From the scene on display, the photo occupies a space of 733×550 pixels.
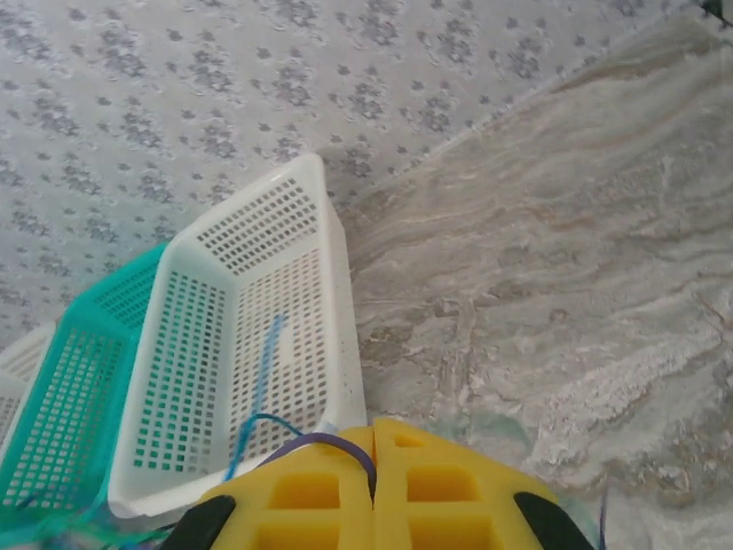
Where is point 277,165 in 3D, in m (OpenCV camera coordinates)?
(-0.116, -0.141, 0.574)

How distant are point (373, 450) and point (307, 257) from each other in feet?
1.695

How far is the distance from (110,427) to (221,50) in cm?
54.4

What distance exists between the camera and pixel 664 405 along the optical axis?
0.298 m

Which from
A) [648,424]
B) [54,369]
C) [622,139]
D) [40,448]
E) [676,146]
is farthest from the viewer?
[54,369]

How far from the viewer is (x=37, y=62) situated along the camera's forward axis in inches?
17.57

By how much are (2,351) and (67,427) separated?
313 millimetres

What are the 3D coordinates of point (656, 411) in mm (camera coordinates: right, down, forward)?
(195, 92, 299)

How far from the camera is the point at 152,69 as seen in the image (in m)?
0.465

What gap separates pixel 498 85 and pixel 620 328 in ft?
1.063

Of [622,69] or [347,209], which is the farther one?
[347,209]

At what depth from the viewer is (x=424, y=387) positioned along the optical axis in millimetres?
406

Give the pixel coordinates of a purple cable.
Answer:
(323, 438)

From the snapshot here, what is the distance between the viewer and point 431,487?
72 mm

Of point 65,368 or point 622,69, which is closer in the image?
point 622,69

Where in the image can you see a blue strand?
(262, 377)

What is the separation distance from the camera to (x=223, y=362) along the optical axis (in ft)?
1.838

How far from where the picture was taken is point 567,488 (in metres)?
0.305

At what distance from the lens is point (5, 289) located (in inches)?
27.09
